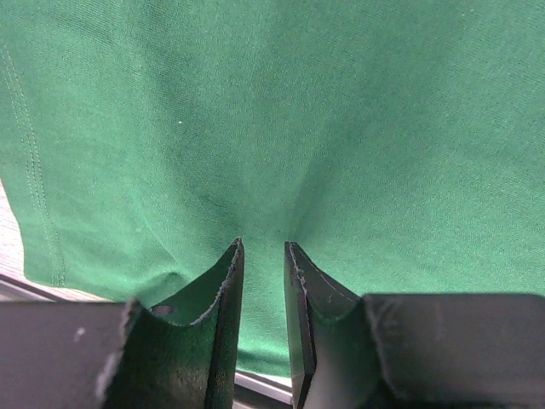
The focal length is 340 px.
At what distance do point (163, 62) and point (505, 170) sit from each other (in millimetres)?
133

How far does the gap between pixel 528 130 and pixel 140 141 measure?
148 millimetres

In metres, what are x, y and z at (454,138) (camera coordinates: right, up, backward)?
(0.064, 0.024, -0.117)

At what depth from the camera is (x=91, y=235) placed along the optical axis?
0.184m

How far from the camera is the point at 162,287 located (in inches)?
7.44

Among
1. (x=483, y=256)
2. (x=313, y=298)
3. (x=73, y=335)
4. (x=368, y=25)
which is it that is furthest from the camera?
(x=483, y=256)

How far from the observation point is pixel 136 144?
0.481 feet

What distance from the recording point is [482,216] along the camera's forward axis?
0.128 m

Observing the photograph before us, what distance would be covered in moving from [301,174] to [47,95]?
0.118 m

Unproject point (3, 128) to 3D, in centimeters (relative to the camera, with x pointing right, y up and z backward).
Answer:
(-13.2, 3.8, -16.1)

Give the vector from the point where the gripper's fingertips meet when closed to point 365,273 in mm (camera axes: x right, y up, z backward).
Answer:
(46, -13, -4)

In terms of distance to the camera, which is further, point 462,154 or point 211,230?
point 211,230

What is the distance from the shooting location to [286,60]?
0.118 m

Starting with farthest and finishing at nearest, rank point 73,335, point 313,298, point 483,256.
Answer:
point 483,256
point 313,298
point 73,335

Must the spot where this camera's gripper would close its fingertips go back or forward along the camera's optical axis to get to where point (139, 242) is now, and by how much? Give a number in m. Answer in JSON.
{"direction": "forward", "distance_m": 0.028}

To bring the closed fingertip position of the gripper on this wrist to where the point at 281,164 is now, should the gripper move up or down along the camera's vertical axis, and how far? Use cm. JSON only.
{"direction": "up", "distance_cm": 3.5}

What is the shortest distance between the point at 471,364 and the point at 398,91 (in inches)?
4.06

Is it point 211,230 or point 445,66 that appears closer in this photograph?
point 445,66

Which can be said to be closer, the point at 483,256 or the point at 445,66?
the point at 445,66

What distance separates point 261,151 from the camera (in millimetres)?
136

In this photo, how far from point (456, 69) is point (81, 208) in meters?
0.181

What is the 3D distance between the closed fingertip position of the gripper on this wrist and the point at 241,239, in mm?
12

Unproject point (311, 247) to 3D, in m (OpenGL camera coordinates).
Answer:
(0.017, -0.019, -0.153)

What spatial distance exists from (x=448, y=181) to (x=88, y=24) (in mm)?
150

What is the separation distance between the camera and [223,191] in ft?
0.486

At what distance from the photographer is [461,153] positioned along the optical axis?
0.119 m

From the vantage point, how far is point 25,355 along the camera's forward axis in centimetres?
3.1
